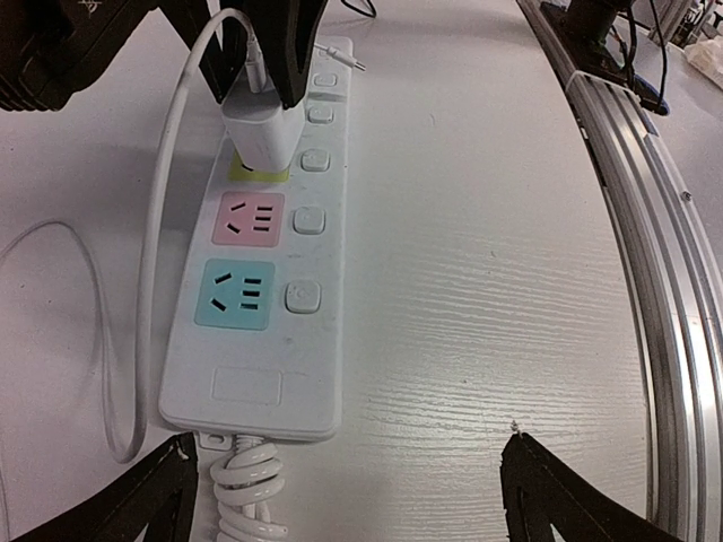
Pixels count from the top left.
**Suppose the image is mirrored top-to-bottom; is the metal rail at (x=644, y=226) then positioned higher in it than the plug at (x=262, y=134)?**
yes

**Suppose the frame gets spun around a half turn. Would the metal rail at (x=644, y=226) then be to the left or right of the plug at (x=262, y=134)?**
left

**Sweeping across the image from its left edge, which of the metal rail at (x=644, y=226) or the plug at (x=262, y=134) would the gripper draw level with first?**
the plug

